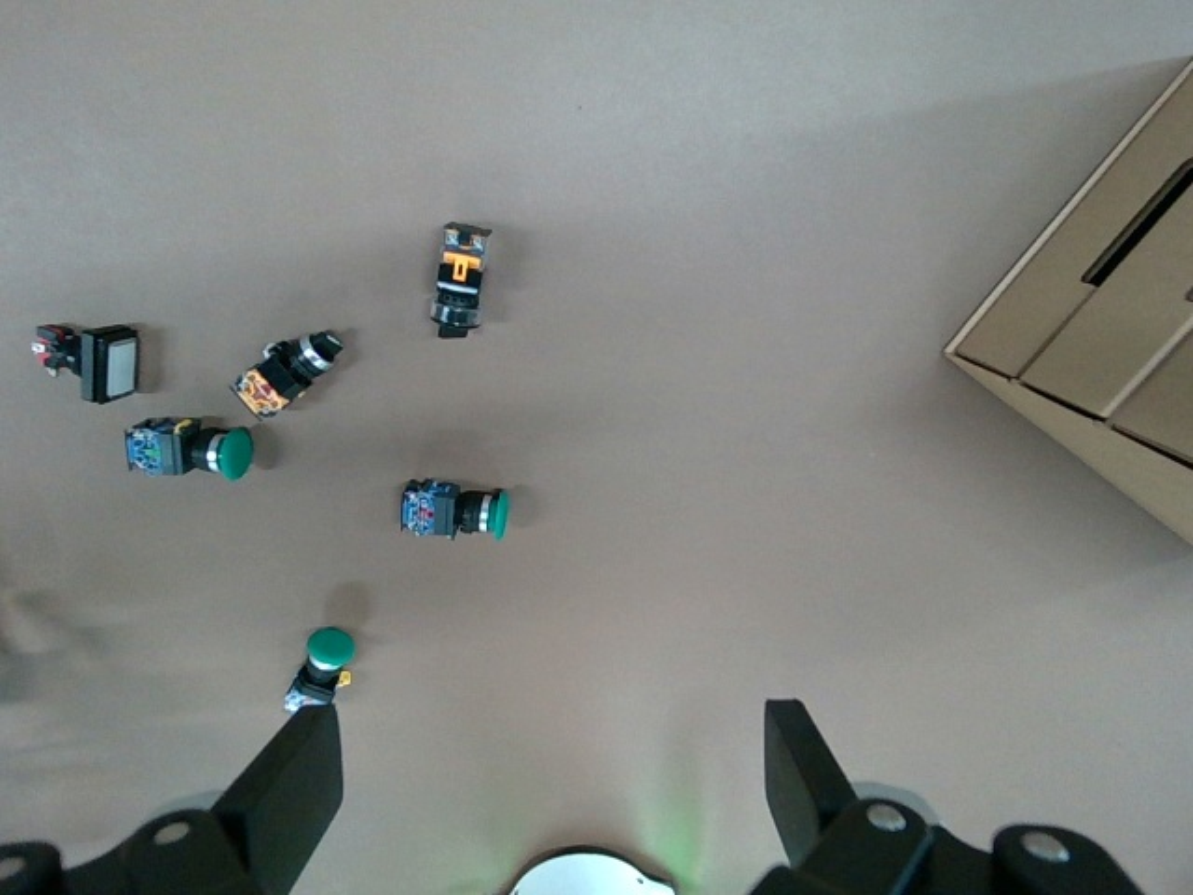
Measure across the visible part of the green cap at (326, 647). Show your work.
Physical span ~ 3.6 cm
Endpoints: (308, 647), (355, 647)
Span in the image = 355 - 308 = 47 px
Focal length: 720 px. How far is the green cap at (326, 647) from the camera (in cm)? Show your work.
Depth = focal length * physical span / span in the image = 720 * 3.6 / 47 = 55.1 cm
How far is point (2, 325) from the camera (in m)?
0.508
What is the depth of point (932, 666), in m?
0.646
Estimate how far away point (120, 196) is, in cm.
48.1
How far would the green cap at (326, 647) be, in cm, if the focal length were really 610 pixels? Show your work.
Depth = focal length * physical span / span in the image = 610 * 3.6 / 47 = 46.7 cm
